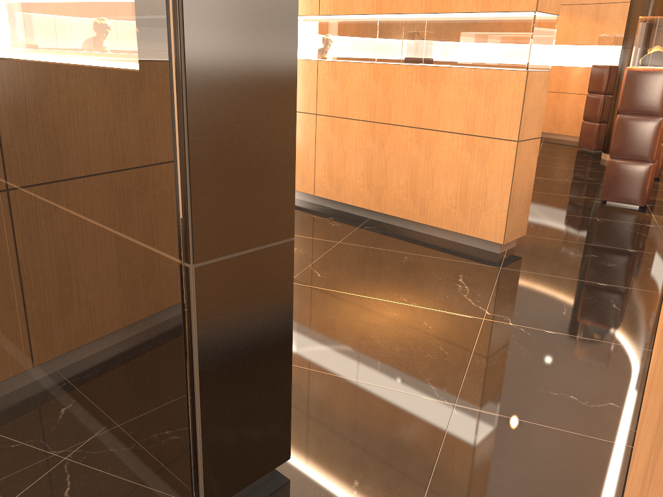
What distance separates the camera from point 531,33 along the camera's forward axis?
4138 millimetres

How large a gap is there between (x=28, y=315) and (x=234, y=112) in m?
0.74

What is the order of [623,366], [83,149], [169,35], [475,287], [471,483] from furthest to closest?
1. [475,287]
2. [623,366]
3. [471,483]
4. [169,35]
5. [83,149]

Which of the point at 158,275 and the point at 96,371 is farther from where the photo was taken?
the point at 158,275

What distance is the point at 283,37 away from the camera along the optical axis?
1.65 metres

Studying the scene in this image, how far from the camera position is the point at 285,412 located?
2.08 metres

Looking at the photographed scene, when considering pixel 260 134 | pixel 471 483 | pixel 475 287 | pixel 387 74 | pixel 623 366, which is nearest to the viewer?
pixel 260 134

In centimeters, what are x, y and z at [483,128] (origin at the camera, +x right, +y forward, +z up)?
(120, 455, 95)

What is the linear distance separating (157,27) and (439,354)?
227 cm

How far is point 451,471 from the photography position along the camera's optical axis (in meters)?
2.22

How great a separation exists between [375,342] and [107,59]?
226 cm

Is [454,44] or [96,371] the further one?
[454,44]

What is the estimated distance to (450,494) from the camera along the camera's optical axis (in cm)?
211

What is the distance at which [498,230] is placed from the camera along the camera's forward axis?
464 centimetres

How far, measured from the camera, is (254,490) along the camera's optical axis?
2085mm

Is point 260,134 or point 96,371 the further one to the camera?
point 260,134

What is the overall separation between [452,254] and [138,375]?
3.48 meters

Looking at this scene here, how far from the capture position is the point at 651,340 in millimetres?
3345

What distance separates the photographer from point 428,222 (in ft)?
16.7

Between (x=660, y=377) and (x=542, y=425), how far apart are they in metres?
1.37

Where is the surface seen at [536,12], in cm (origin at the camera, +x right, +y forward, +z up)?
(146, 409, 168)

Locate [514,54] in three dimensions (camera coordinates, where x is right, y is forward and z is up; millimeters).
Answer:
(1357, 4258, 1438)

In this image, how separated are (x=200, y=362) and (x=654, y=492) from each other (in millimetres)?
1306
